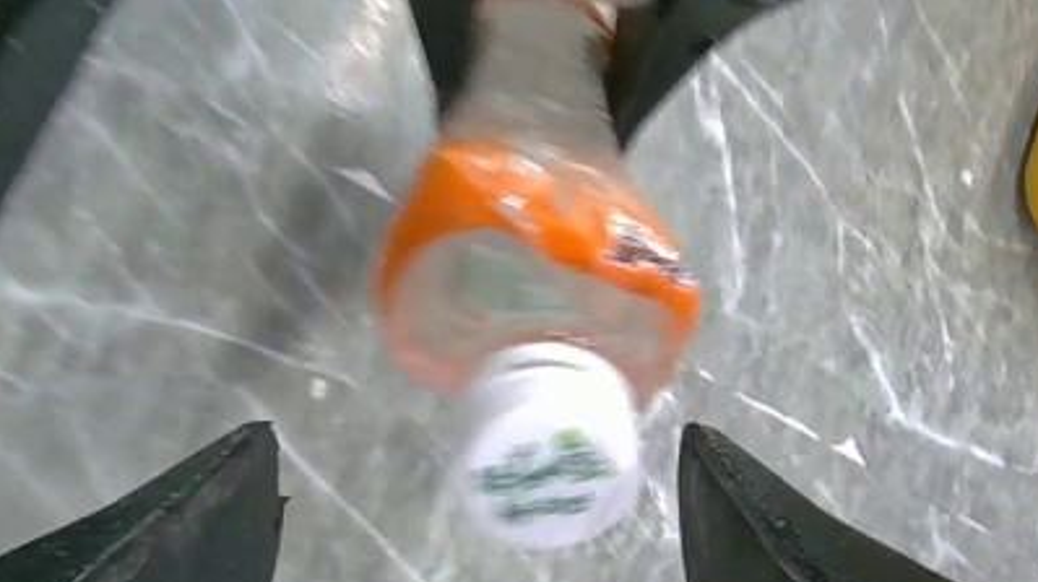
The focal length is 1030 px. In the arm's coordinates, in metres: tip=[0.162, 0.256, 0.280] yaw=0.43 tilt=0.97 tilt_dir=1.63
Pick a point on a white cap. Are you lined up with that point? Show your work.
White cap: at (552, 445)
Where the gripper would land if it went straight down: (449, 444)
Gap right in the picture ≈ 0.014 m
Gap up in the picture ≈ 0.000 m
Picture right, in the arm's axes = (cos(yaw), sin(yaw)) = (cos(0.43), sin(0.43)) = (0.909, 0.417)
Picture up, in the arm's axes = (-sin(yaw), cos(yaw)) = (-0.417, 0.909)
Move = gap right · picture right + gap up · picture up = 0.014 · (0.909, 0.417) + 0.000 · (-0.417, 0.909) = (0.013, 0.006) m
New position = tip + move = (0.162, 0.256) + (0.013, 0.006) = (0.175, 0.262) m
Distance to move = √(0.013² + 0.006²) = 0.014 m
Lined up (within 0.02 m)? 0.014 < 0.02, so yes
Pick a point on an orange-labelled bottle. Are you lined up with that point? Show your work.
Orange-labelled bottle: at (534, 289)
Where the gripper would land if it went straight down: (449, 444)
Gap right in the picture ≈ 0.027 m
Gap up in the picture ≈ 0.025 m
Picture right, in the arm's axes = (cos(yaw), sin(yaw)) = (cos(0.43), sin(0.43)) = (0.909, 0.417)
Picture up, in the arm's axes = (-sin(yaw), cos(yaw)) = (-0.417, 0.909)
Move = gap right · picture right + gap up · picture up = 0.027 · (0.909, 0.417) + 0.025 · (-0.417, 0.909) = (0.014, 0.034) m
New position = tip + move = (0.162, 0.256) + (0.014, 0.034) = (0.176, 0.290) m
Distance to move = √(0.014² + 0.034²) = 0.037 m
Lined up (within 0.02 m)? 0.037 ≥ 0.02, so no
